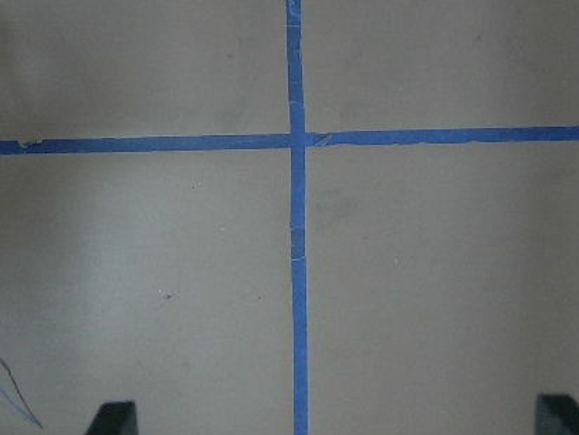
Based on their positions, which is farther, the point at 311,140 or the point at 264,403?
the point at 264,403

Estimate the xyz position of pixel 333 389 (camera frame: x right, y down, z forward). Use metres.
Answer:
(0.033, 0.126, 0.491)

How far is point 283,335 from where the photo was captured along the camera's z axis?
48.0cm

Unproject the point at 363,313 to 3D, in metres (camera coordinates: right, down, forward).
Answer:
(0.053, 0.069, 0.479)

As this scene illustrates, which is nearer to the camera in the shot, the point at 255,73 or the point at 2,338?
the point at 255,73

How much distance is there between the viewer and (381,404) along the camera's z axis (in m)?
0.495

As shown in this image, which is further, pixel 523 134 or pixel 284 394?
pixel 284 394

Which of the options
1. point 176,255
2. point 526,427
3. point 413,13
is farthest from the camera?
point 526,427

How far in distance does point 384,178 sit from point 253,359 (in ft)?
0.533

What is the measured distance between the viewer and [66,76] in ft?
1.426

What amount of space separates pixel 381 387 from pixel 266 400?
3.37 inches

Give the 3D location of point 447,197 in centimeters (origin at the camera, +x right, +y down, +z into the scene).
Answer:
(11.1, -1.4, 46.2)

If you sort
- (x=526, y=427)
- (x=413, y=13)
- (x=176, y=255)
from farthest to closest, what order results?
1. (x=526, y=427)
2. (x=176, y=255)
3. (x=413, y=13)

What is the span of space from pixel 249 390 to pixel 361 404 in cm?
8.4

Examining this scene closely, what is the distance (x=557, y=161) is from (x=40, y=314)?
1.253ft

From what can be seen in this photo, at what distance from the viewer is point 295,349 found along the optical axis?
1.585 feet

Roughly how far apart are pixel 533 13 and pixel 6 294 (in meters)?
0.415

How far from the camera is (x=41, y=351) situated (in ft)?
1.566

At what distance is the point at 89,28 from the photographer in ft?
1.404

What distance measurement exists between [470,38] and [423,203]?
11.7cm

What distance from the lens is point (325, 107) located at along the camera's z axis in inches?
17.51

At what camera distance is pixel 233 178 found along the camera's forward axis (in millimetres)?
454

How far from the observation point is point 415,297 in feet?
1.566
